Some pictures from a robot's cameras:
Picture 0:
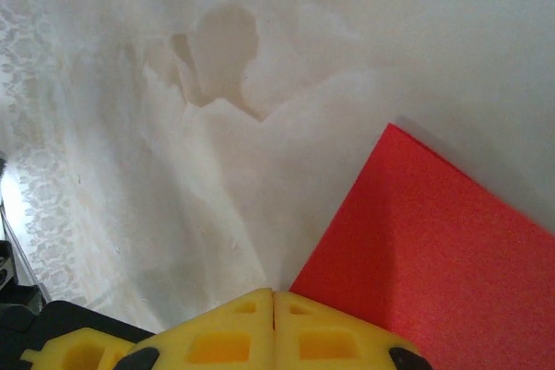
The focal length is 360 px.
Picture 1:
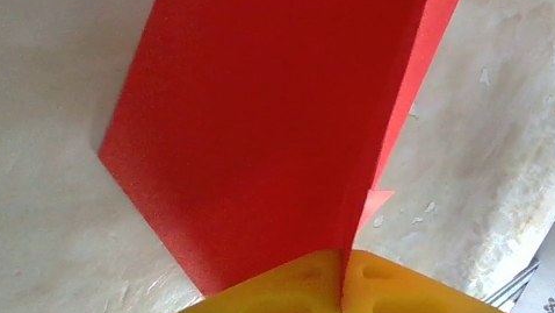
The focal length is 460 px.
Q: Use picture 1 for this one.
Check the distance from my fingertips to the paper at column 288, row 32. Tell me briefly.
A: 5.3 centimetres.
